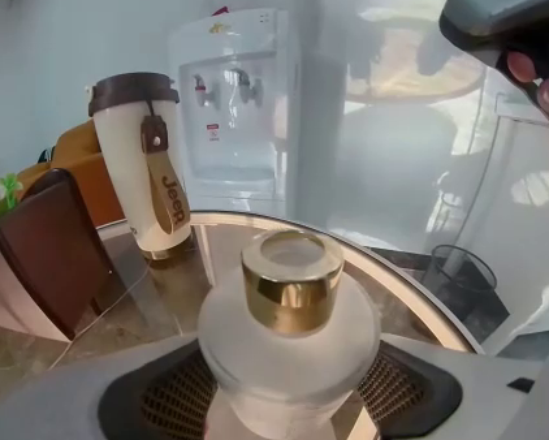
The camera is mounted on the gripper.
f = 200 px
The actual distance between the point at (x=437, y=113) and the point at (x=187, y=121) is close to 80.0 centimetres.
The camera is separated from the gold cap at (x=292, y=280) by 5.5 centimetres.
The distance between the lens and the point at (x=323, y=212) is 81.5 centimetres.
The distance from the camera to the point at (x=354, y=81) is 56.9 centimetres.
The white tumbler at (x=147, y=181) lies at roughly 16.1 centimetres from the camera.
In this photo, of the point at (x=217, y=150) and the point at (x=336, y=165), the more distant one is the point at (x=336, y=165).
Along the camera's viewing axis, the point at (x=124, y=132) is 13.9 centimetres out.
